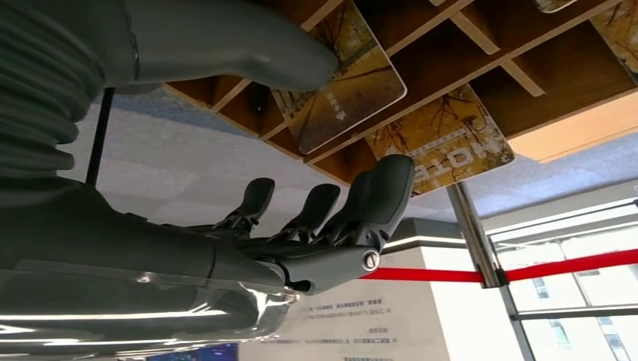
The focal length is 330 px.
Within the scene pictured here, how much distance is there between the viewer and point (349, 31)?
12.6cm

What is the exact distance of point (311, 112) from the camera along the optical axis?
0.141 metres

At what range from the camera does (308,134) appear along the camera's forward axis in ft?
0.471

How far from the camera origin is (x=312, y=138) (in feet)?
0.468
